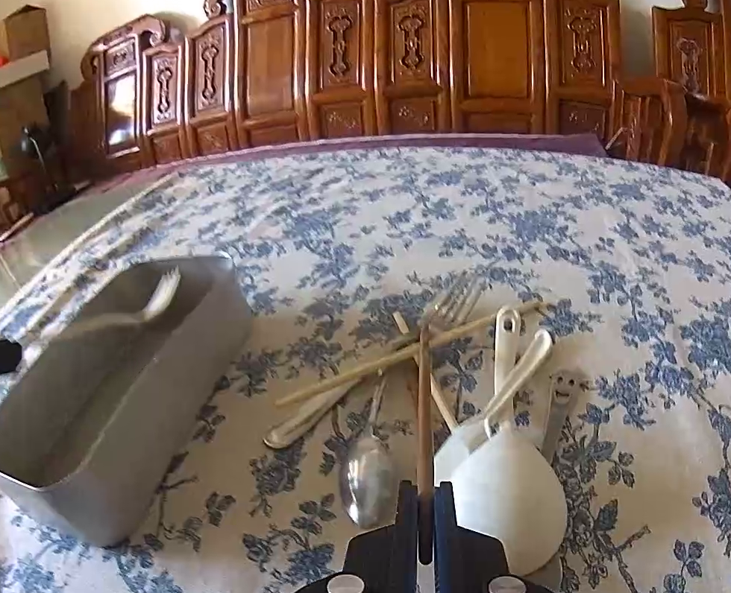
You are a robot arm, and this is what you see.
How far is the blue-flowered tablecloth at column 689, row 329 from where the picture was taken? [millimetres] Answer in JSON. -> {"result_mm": 269}
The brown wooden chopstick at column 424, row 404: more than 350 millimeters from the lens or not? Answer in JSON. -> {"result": false}
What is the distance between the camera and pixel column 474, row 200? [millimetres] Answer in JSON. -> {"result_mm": 492}
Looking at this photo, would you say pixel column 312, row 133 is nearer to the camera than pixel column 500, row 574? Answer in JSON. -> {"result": false}
